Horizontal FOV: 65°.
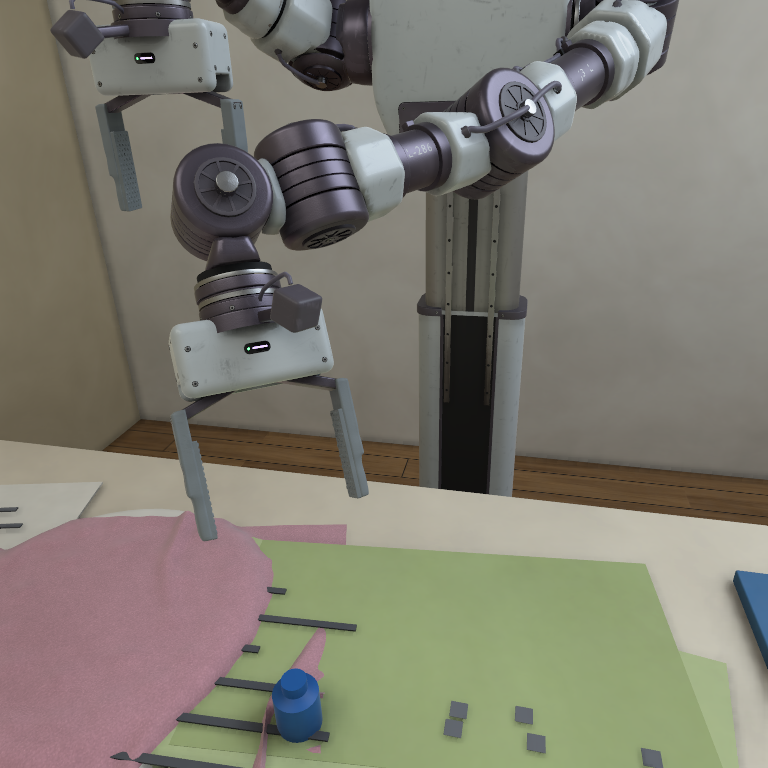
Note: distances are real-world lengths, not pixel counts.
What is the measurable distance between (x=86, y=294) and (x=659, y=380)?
2.151m

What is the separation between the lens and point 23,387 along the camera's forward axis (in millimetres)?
2077

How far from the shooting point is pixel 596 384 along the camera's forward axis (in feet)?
7.174

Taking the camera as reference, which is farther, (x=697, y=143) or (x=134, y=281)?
(x=134, y=281)

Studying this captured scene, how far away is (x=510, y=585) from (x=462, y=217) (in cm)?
64.7

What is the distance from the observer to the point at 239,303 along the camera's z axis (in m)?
0.426

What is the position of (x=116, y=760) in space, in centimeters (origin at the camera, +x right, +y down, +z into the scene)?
(-23.4, 33.0, 53.2)

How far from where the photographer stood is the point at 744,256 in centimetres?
190.1

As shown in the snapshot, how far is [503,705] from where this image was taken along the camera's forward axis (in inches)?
22.48

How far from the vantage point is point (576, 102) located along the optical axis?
0.638 metres

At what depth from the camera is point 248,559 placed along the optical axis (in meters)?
0.744

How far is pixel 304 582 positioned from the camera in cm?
72.3

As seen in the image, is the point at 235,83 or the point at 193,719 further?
the point at 235,83

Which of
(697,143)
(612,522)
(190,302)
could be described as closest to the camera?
(612,522)

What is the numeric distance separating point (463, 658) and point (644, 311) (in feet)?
5.610

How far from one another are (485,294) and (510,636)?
25.71 inches

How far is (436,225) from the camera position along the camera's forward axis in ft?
3.593

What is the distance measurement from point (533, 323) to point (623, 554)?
1466mm

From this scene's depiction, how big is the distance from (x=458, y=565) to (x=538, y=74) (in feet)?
1.817

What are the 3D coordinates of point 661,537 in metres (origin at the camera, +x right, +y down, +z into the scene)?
(0.360, 0.199, 0.788)

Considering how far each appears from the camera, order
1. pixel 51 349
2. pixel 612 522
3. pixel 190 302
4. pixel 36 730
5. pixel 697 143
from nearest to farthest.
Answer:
pixel 36 730, pixel 612 522, pixel 697 143, pixel 51 349, pixel 190 302

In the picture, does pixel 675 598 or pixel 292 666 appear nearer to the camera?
pixel 292 666

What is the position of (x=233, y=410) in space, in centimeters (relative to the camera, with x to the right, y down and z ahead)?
(-64.5, 11.4, 260.3)
